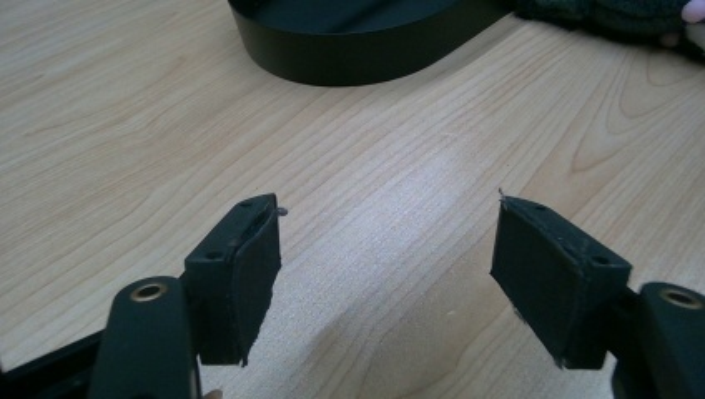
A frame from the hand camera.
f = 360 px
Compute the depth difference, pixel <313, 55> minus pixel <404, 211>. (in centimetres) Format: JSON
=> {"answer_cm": 3.8}
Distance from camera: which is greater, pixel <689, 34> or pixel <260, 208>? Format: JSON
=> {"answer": "pixel <689, 34>"}
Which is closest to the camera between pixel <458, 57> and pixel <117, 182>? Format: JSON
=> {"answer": "pixel <117, 182>"}
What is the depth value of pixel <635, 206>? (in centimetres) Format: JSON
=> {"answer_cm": 14.0}
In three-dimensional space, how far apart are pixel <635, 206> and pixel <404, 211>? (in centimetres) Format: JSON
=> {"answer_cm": 9.0}
